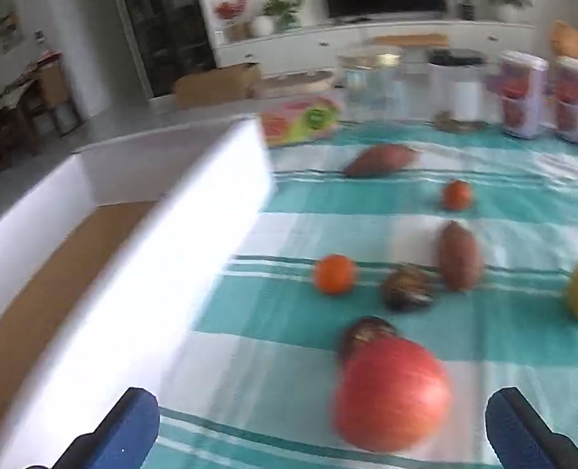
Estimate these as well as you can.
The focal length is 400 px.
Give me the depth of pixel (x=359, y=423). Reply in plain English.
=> Pixel (x=359, y=423) sits about 0.18m away.
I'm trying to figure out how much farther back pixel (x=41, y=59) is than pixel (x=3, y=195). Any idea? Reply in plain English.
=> That's about 0.58m.
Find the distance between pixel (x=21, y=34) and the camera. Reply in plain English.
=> 3.37m from the camera.
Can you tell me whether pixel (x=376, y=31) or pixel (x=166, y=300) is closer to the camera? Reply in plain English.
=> Pixel (x=166, y=300), I think.
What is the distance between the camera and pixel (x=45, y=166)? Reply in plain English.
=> The camera is 2.99m from pixel (x=45, y=166).
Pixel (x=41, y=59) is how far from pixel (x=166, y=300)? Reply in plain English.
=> They're about 4.48m apart.
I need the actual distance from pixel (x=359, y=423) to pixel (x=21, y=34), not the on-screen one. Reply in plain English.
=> 5.06m
